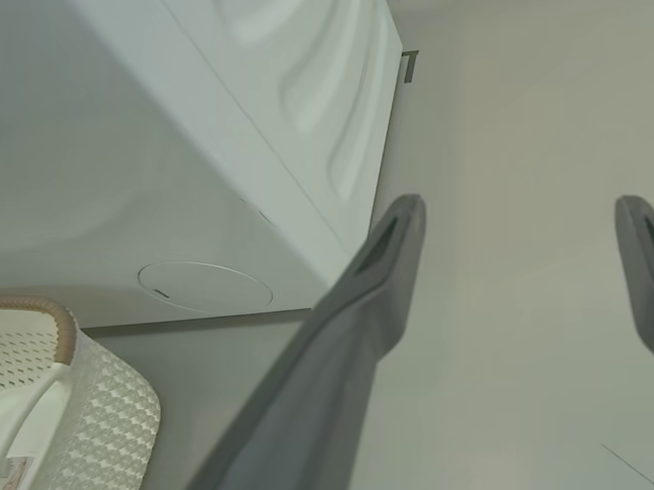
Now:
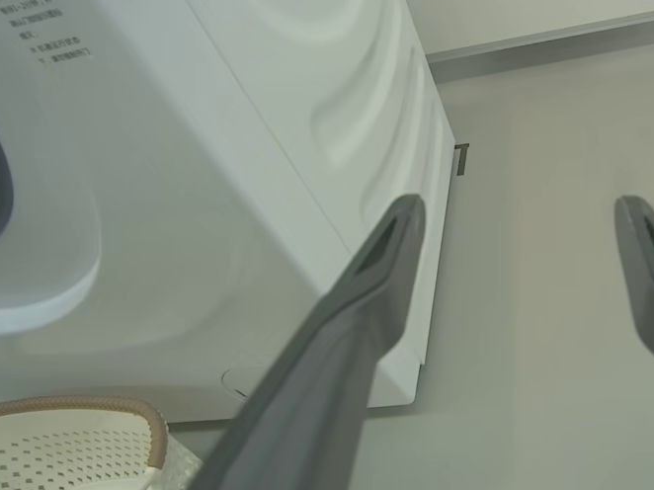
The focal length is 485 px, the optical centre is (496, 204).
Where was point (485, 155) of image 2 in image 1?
[434, 64]
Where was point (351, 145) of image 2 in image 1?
[269, 24]
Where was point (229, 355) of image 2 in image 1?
[142, 250]
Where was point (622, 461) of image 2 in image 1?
[556, 358]
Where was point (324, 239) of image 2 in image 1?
[235, 121]
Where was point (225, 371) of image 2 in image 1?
[141, 270]
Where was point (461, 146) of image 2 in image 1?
[410, 53]
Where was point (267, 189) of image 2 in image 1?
[155, 51]
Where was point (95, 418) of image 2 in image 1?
[3, 319]
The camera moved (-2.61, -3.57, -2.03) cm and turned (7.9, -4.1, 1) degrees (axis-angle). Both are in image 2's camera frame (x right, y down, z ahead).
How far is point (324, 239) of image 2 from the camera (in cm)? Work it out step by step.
Same point in image 1: (235, 121)
Lens distortion: small
With the camera's turn undone = (235, 121) rotated by (-7.9, 4.1, -1) degrees = (280, 194)
Disparity in y = 194 - 239 = -45 px
Pixels from centre = 194 - 204 = -10 px
Depth = (focal length * move down - pixels from centre * move ahead) / disparity = (485 * (-3.57) - (-10) * (-2.03)) / (-45) = (-1731.45 - 20.3) / (-45) = -1751.75 / (-45) = 38.9 cm
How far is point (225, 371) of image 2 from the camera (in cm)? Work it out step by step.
Same point in image 1: (141, 270)
Lens distortion: small
With the camera's turn undone = (141, 270) rotated by (-7.9, 4.1, -1) degrees = (184, 341)
Disparity in x = 184 - 225 = -41 px
Pixels from centre = 184 - 496 = -312 px
Depth = (focal length * move right - pixels from centre * move ahead) / disparity = (485 * (-2.61) - (-312) * (-2.03)) / (-41) = (-1265.85 - 633.36) / (-41) = -1899.21 / (-41) = 46.3 cm
